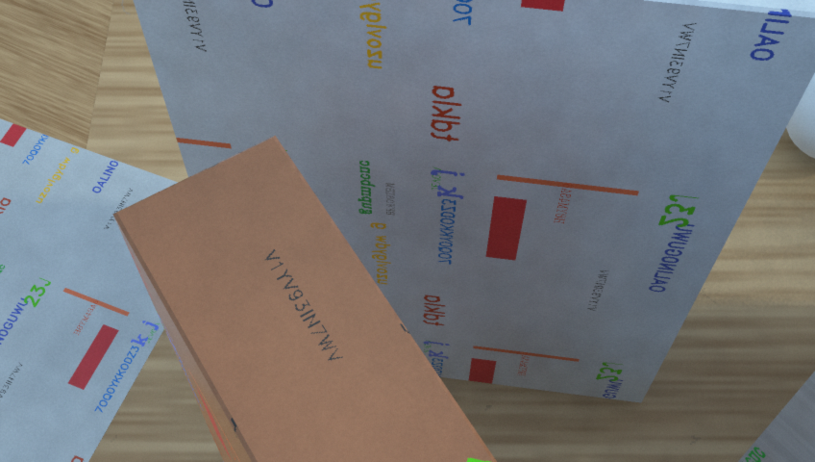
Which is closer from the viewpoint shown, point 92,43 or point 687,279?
point 687,279

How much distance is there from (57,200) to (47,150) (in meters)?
0.026

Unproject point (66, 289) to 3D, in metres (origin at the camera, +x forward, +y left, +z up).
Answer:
(0.424, 0.135, -0.023)

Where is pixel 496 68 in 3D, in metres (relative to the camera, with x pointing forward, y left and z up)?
(0.246, -0.020, 0.037)

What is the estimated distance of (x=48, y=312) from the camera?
16.49 inches

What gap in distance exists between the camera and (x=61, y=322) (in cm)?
41.7

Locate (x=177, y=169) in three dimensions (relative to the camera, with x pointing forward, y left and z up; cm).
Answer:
(45.3, 9.7, 2.6)

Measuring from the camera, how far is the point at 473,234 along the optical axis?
0.311 m

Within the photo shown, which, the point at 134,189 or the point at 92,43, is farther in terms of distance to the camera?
the point at 92,43

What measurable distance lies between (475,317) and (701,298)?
11.5cm

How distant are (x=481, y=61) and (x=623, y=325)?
136mm

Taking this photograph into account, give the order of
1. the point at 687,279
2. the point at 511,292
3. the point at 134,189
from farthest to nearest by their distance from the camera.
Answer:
the point at 134,189, the point at 511,292, the point at 687,279

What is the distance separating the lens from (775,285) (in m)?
0.427

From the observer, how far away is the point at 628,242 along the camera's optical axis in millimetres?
303

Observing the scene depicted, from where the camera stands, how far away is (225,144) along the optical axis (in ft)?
0.945

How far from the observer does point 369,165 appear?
0.287 m

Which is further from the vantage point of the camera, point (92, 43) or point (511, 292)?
point (92, 43)

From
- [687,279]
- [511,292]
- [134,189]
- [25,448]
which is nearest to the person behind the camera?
[687,279]

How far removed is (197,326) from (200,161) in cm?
10.6

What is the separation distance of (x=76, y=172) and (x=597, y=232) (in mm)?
247

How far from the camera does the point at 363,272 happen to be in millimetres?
205

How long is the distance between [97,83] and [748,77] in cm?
32.3

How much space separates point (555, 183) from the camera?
283 mm
